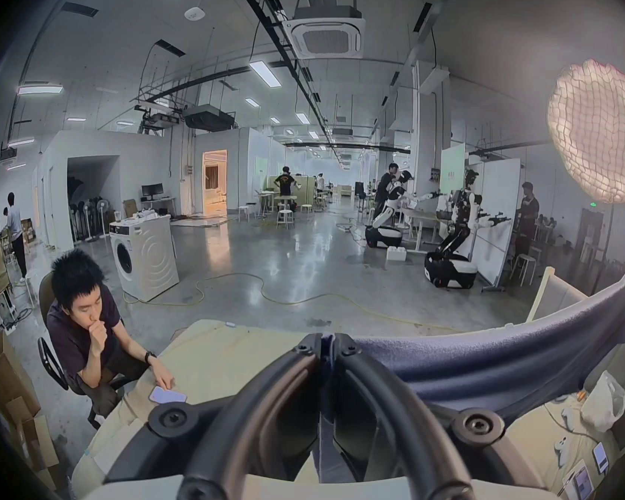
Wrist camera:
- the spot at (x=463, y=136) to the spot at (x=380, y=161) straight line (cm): 287
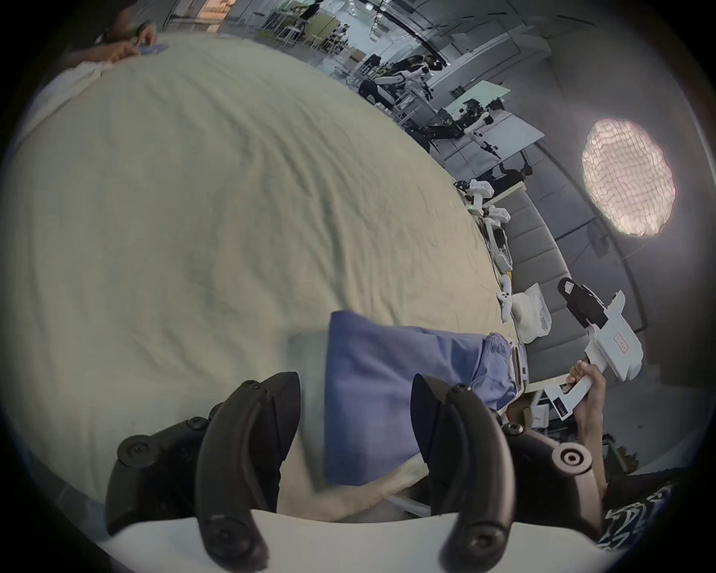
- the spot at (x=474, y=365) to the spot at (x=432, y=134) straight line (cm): 287
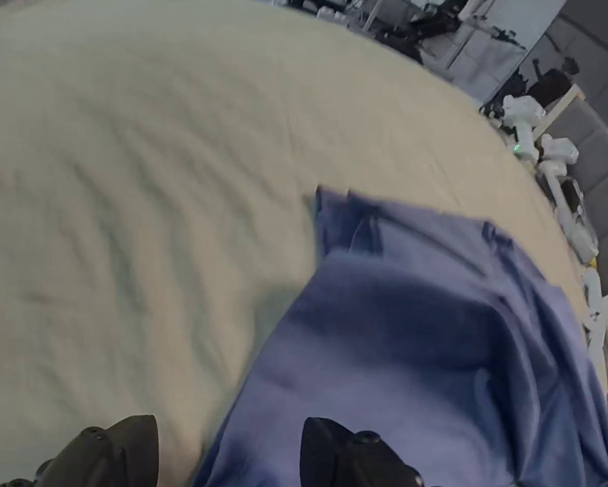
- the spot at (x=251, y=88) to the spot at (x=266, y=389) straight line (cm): 26
